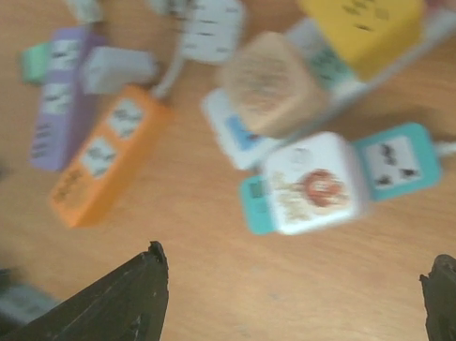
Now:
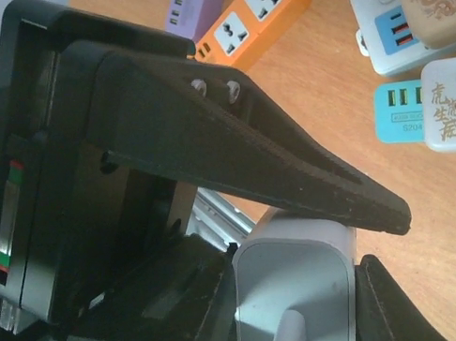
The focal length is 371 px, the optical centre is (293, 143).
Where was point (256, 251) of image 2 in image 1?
moved
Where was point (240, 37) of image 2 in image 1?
[109, 159]
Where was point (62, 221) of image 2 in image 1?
out of view
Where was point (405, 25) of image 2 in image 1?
hidden
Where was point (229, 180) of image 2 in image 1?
moved
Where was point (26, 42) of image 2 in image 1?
moved
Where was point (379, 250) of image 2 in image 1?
out of view
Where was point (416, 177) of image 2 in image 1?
[299, 261]
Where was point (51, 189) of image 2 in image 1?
out of view
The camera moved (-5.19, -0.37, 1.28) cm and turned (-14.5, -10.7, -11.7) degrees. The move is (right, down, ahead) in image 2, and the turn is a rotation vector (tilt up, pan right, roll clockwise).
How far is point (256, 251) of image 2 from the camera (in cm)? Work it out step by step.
Match in image 1: it moved, so can't triangulate
Depth by eye ~ 8.3 cm
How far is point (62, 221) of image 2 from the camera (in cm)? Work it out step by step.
Match in image 1: out of view, so can't triangulate
Depth by eye ~ 8.8 cm
